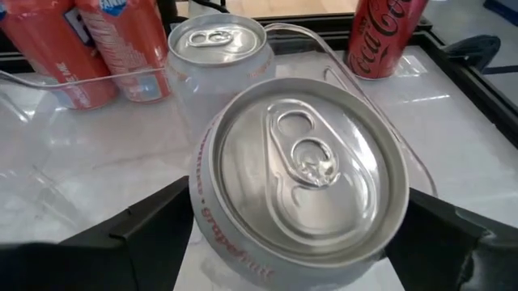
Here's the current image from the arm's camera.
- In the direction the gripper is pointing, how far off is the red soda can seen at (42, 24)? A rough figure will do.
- 14 centimeters
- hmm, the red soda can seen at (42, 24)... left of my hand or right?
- left
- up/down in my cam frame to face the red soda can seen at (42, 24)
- up
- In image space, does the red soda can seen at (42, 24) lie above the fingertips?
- yes
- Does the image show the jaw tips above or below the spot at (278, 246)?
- above
